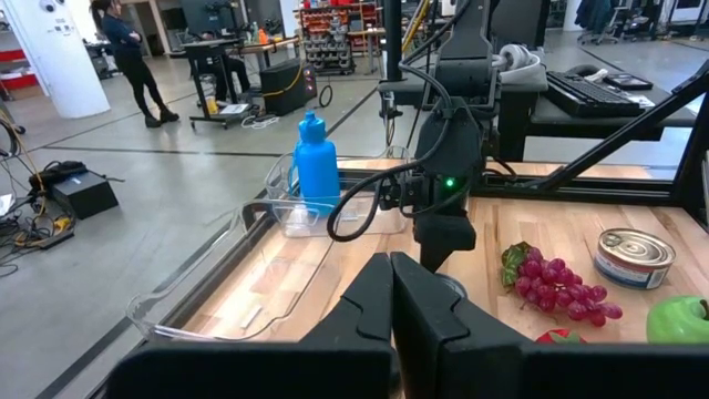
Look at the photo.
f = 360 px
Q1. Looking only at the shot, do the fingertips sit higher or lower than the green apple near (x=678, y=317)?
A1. higher

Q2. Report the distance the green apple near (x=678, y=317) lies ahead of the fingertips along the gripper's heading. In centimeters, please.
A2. 19.7

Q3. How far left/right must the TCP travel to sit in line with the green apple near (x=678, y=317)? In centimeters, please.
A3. 30.7 right

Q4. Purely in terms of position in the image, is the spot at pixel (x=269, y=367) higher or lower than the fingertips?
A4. lower

